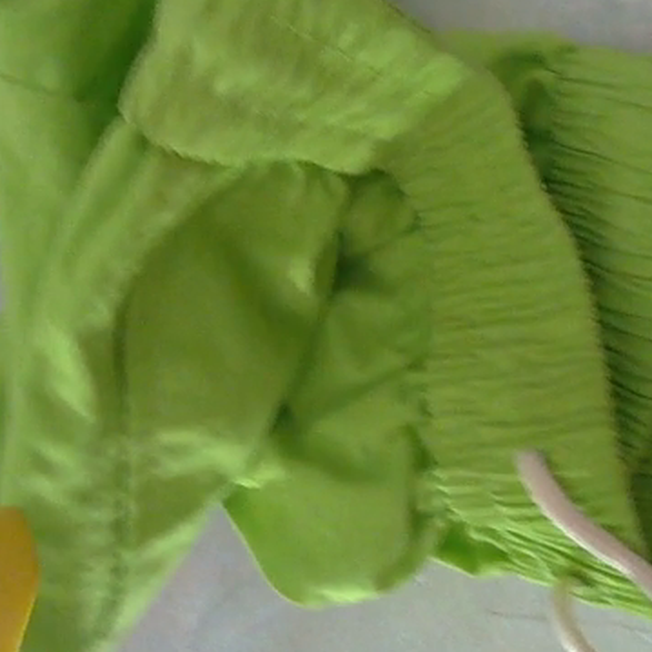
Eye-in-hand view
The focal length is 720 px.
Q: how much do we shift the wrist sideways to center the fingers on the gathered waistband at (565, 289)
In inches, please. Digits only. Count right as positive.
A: 2
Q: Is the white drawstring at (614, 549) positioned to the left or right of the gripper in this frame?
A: right
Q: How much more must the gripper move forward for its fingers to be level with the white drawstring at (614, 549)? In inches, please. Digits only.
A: 2
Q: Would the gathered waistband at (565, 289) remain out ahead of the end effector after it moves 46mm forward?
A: Yes.
